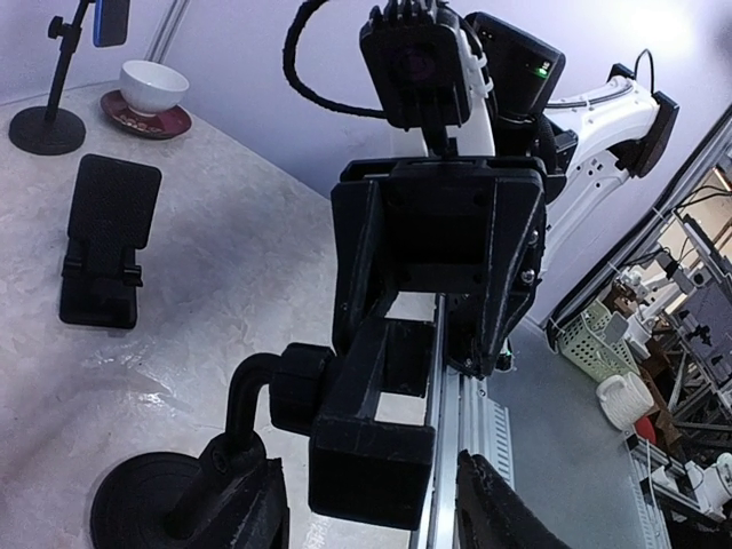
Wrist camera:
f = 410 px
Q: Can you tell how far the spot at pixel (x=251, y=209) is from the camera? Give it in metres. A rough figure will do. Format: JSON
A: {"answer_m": 0.54}
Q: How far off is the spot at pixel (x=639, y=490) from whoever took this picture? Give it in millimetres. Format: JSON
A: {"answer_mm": 555}
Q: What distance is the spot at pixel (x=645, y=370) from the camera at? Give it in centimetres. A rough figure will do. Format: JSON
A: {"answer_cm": 313}
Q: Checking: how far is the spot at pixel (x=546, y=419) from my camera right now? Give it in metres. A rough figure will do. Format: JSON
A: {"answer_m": 0.56}
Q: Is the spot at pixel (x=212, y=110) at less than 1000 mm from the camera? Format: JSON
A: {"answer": true}
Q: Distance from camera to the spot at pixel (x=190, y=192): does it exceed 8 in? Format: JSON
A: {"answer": true}
